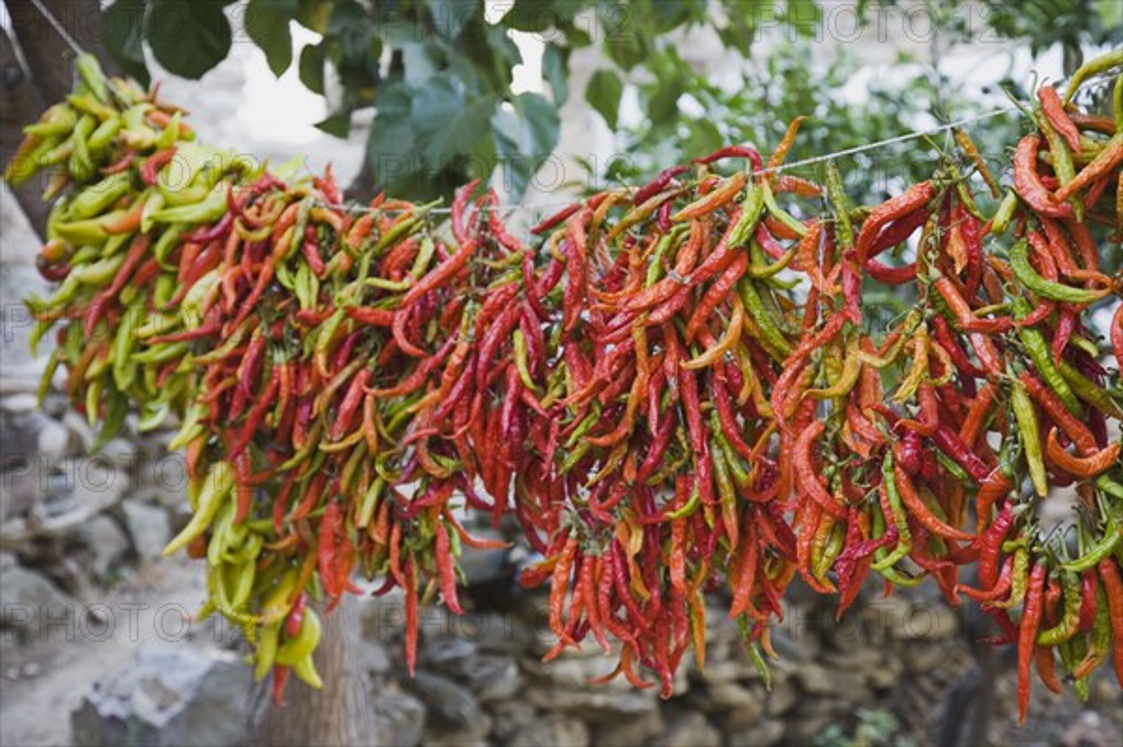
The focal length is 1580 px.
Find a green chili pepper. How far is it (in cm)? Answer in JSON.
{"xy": [1030, 435], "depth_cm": 113.7}
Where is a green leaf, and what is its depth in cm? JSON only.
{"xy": [393, 143], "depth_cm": 172.3}
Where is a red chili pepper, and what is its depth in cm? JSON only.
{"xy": [1030, 635], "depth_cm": 114.9}
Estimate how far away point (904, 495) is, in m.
1.170
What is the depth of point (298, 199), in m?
1.486
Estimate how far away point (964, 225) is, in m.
1.177
